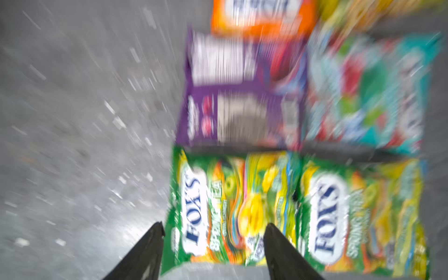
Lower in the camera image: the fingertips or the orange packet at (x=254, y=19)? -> the fingertips
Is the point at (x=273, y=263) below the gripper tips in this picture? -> yes
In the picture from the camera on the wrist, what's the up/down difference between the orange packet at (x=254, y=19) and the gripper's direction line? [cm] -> 12.6 up
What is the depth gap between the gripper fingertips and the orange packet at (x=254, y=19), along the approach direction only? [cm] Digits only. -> 17.0
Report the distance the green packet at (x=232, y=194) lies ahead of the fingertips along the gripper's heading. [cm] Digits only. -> 6.7
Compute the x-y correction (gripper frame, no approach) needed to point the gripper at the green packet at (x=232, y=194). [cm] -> 1.7 right, then 3.8 down
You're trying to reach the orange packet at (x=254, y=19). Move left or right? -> right
